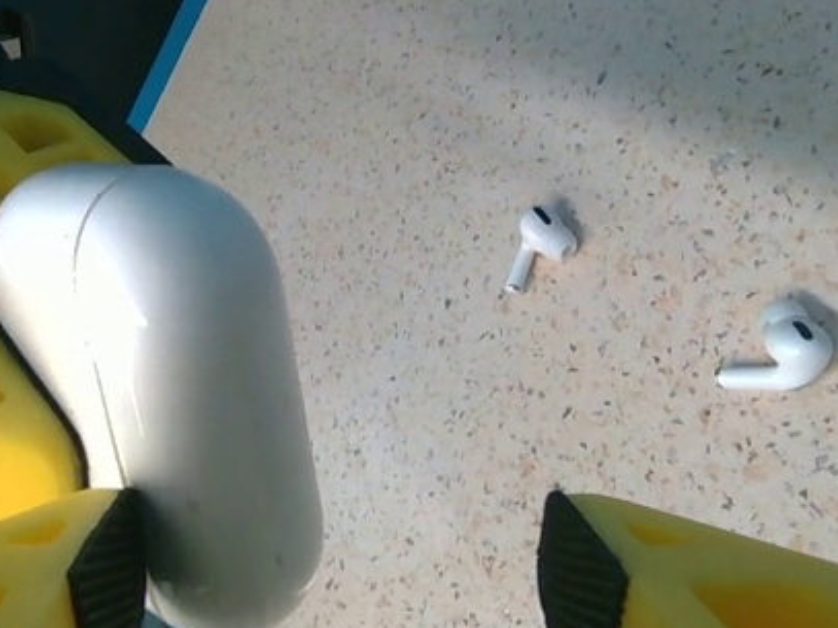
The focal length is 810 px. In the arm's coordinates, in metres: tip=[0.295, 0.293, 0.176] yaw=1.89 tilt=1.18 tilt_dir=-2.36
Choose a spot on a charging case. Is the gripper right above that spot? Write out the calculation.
Charging case: pixel (157, 392)
Going straight down, the gripper lands at: (346, 534)
Error right in the image: about 0.002 m
Error up in the image: about 0.011 m
Image right, in the arm's axes = (cos(yaw), sin(yaw)) = (cos(1.89), sin(1.89)) = (-0.314, 0.949)
Image up, in the arm's axes = (-sin(yaw), cos(yaw)) = (-0.949, -0.314)
Move = error right * image right + error up * image up = 0.002 * (-0.314, 0.949) + 0.011 * (-0.949, -0.314) = (-0.011, -0.002) m
Goal = tip + move = (0.295, 0.293) + (-0.011, -0.002) = (0.284, 0.291) m
Distance to move = sqrt((-0.011)^2 + (-0.002)^2) = 0.011 m
Lined up (within 0.02 m)? 0.011 < 0.02, so yes
